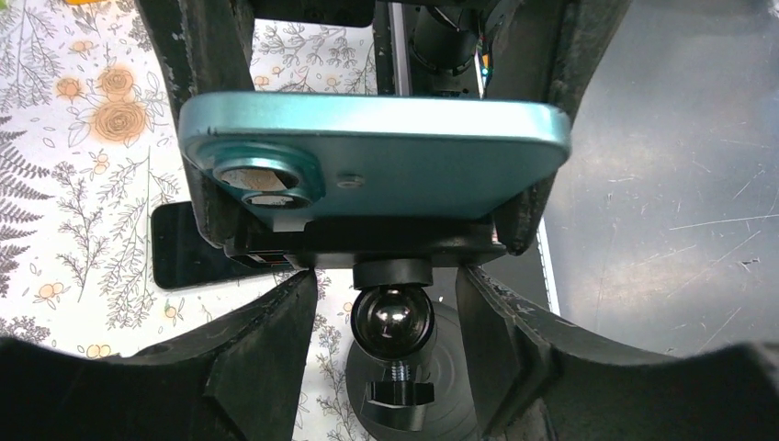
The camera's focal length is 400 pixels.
Determine if the end effector, advanced 200mm along its pointing direction, would still be short of the black phone.
(A) No
(B) Yes
=> A
Estimate the left/right move needed to align the gripper with the black phone.
(A) left by 159mm
(B) right by 159mm
=> A
